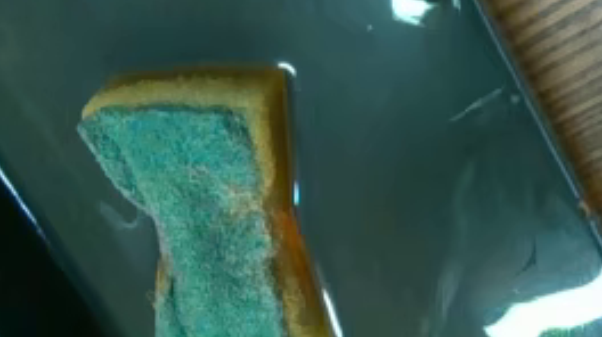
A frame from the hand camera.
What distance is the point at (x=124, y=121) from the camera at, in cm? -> 20.1
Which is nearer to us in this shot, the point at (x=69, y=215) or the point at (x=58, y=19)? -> point at (x=58, y=19)
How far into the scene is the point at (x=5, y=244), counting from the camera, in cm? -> 25.1
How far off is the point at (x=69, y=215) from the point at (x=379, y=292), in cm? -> 10.9
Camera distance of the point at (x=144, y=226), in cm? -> 24.6
